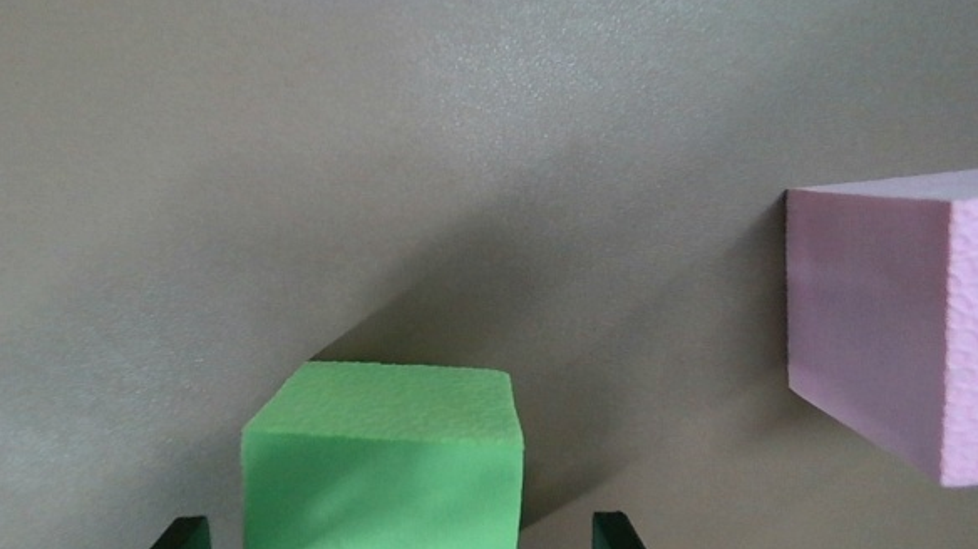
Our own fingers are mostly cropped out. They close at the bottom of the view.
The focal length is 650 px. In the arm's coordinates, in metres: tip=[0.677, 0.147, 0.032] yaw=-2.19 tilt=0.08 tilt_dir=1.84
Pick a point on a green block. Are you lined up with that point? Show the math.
Green block: at (384, 469)
Spot straight below the gripper: (403, 522)
Offset right in the image: about -0.001 m
Offset up in the image: about 0.025 m
Image right, in the arm's axes = (cos(yaw), sin(yaw)) = (cos(-2.19), sin(-2.19)) = (-0.580, -0.814)
Image up, in the arm's axes = (-sin(yaw), cos(yaw)) = (0.814, -0.580)
Move = offset right * image right + offset up * image up = -0.001 * (-0.580, -0.814) + 0.025 * (0.814, -0.580) = (0.021, -0.014) m
Target = tip + move = (0.677, 0.147) + (0.021, -0.014) = (0.698, 0.133) m
Length of the move = sqrt(0.021^2 + (-0.014)^2) = 0.025 m
Lined up (within 0.02 m)? 0.025 >= 0.02, so no
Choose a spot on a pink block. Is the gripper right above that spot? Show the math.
Pink block: at (883, 251)
Spot straight below the gripper: (403, 522)
Offset right in the image: about 0.111 m
Offset up in the image: about 0.069 m
Image right, in the arm's axes = (cos(yaw), sin(yaw)) = (cos(-2.19), sin(-2.19)) = (-0.580, -0.814)
Image up, in the arm's axes = (-sin(yaw), cos(yaw)) = (0.814, -0.580)
Move = offset right * image right + offset up * image up = 0.111 * (-0.580, -0.814) + 0.069 * (0.814, -0.580) = (-0.008, -0.130) m
Target = tip + move = (0.677, 0.147) + (-0.008, -0.130) = (0.669, 0.017) m
Length of the move = sqrt((-0.008)^2 + (-0.130)^2) = 0.130 m
Lined up (within 0.02 m)? 0.130 >= 0.02, so no
